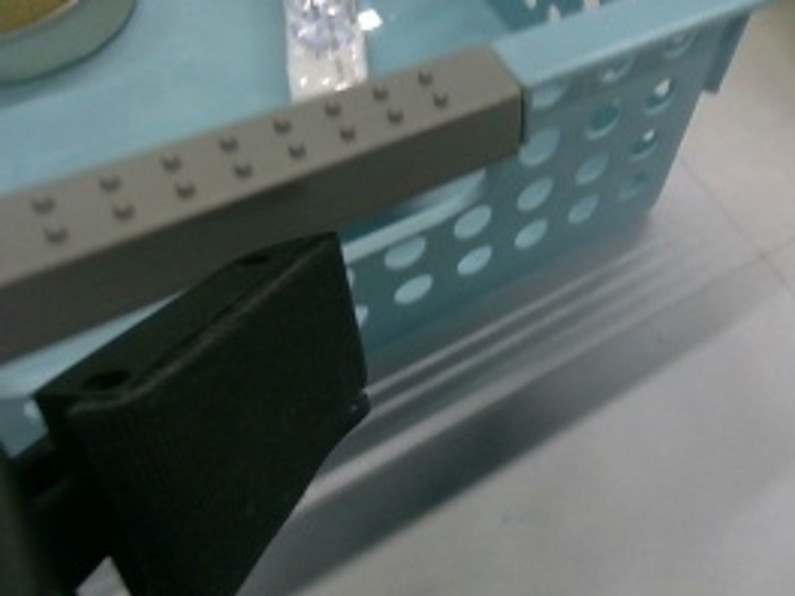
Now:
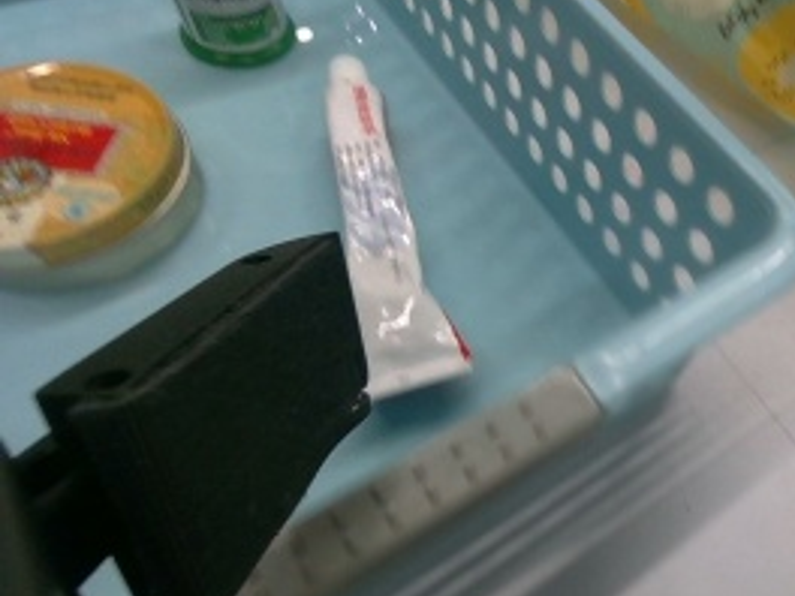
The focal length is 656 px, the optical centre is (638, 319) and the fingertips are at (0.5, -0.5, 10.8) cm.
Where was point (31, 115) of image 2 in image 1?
out of view
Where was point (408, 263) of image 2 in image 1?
[352, 65]
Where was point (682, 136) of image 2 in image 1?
out of view
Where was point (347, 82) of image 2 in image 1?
out of view
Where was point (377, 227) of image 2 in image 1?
[322, 28]
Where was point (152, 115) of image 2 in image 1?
out of view
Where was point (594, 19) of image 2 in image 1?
out of view
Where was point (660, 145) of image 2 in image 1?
out of view
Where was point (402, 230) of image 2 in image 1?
[348, 34]
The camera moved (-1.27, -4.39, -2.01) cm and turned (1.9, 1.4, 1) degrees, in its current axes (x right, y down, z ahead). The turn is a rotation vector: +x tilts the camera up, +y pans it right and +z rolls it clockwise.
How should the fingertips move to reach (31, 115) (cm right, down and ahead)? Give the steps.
In image 1: out of view, so can't triangulate
Depth ≈ 18.9 cm
Right of the camera ≈ -17.7 cm
Down from the camera ≈ -5.9 cm
From the fingertips = (right, down, depth) − fingertips = (-17.7, -5.9, 18.9) − (0.5, -0.5, 10.8) = (-18.2, -5.4, 8.1) cm
Between the fingers? no
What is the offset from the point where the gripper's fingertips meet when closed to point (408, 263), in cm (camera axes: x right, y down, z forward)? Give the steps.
In image 1: (352, 65)
Lens distortion: small
Without the rotation = (352, 65) rotated by (-1.9, -1.4, -1) degrees = (332, 92)
Disparity in y = 92 − 263 = -171 px
Pixels from centre = 92 − 319 = -227 px
Depth = (focal length × move down − pixels from centre × move ahead) ÷ disparity = (656 × (-4.39) − (-227) × (-2.01)) ÷ (-171) = (-2879.84 − 456.27) ÷ (-171) = -3336.11 ÷ (-171) = 19.5 cm
Right of the camera = (x − centre x) × depth ÷ focal length = (408 − 638) × 19.5 ÷ 656 = -6.8 cm
Down from the camera = (y − centre y) × depth ÷ focal length = (263 − 319) × 19.5 ÷ 656 = -1.7 cm
From the fingertips = (right, down, depth) − fingertips = (-6.8, -1.7, 19.5) − (0.5, -0.5, 10.8) = (-7.3, -1.2, 8.7) cm
Between the fingers? no
